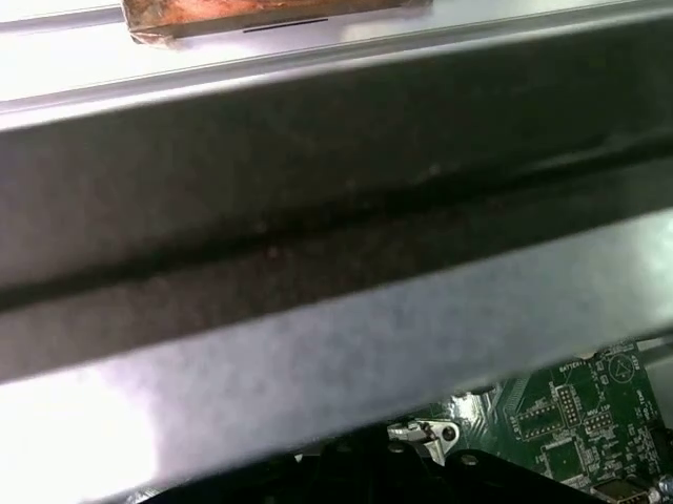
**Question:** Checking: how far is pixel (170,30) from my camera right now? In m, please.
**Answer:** 0.197m

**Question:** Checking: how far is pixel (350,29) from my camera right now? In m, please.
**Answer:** 0.214m

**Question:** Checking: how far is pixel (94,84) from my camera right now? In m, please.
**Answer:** 0.193m

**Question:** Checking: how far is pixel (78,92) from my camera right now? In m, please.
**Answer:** 0.192m

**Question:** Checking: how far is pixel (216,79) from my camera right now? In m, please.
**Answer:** 0.202m

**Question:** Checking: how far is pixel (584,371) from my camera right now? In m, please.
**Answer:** 0.180m

